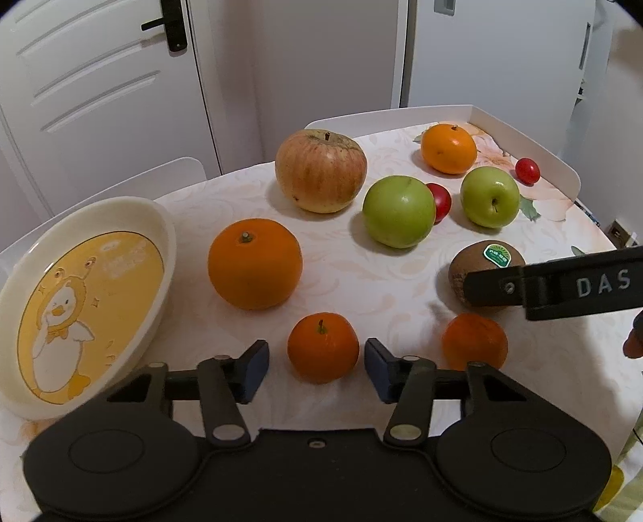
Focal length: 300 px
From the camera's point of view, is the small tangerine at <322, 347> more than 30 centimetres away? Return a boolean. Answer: false
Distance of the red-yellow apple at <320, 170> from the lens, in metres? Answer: 0.20 metres
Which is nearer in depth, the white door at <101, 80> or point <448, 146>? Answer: point <448, 146>
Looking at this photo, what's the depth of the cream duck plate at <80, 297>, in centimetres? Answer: 19 centimetres
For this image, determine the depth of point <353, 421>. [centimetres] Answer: 14 centimetres
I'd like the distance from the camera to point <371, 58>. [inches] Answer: 15 inches
